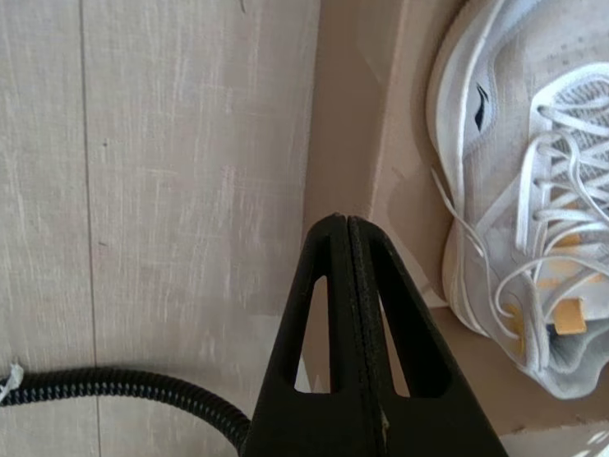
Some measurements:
**Is the spot at pixel (495, 143) at less than 60 cm from the camera? Answer yes or no.**
Yes

**Check whether the distance from the camera to the spot at pixel (123, 47) is below 55 cm. Answer yes or no.**
Yes

**how far apart the spot at pixel (538, 14) and the spot at pixel (498, 136)
(in cm)**
6.0 cm

**Depth check: which is nearer the camera, the spot at pixel (42, 123) or the spot at pixel (538, 14)?**
The spot at pixel (538, 14)

**What is the distance between the camera and the spot at pixel (498, 136) in cm?**
28.2 cm

**If I drew a straight line from the spot at pixel (123, 47) to the spot at pixel (298, 44), how long would it be in cm?**
10.1 cm

**the depth at the spot at pixel (127, 80) in cm?**
31.5 cm

**Camera-to-spot at pixel (298, 44) range in cm?**
32.2 cm

